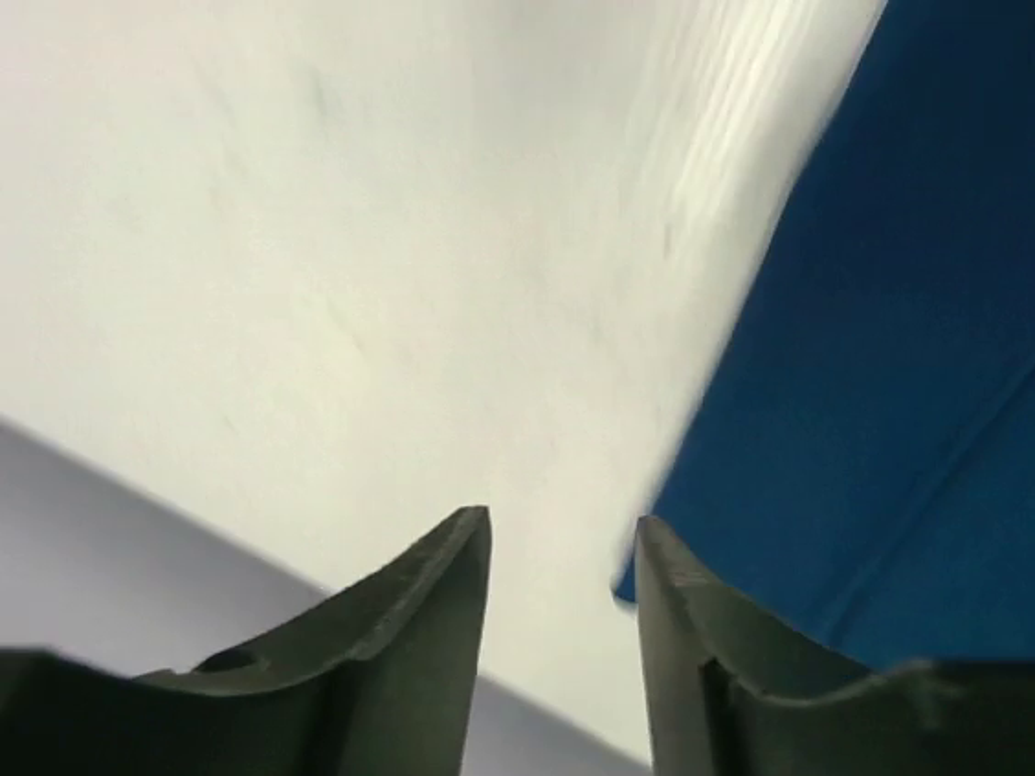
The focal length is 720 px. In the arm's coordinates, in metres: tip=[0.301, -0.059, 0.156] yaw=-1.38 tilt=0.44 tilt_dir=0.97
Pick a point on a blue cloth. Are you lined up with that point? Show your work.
Blue cloth: pixel (923, 466)
Going straight down, the gripper lands at: (704, 285)
Gap right in the image ≈ 0.090 m
Gap up in the image ≈ -0.058 m
Image right, in the arm's axes = (cos(yaw), sin(yaw)) = (cos(-1.38), sin(-1.38)) = (0.190, -0.982)
Image up, in the arm's axes = (-sin(yaw), cos(yaw)) = (0.982, 0.190)
Move = gap right * image right + gap up * image up = 0.090 * (0.190, -0.982) + (-0.058) * (0.982, 0.190) = (-0.040, -0.099) m
Goal = tip + move = (0.301, -0.059) + (-0.040, -0.099) = (0.261, -0.158) m
Distance to move = sqrt((-0.040)^2 + (-0.099)^2) = 0.107 m
Lined up (within 0.02 m)? 0.107 >= 0.02, so no
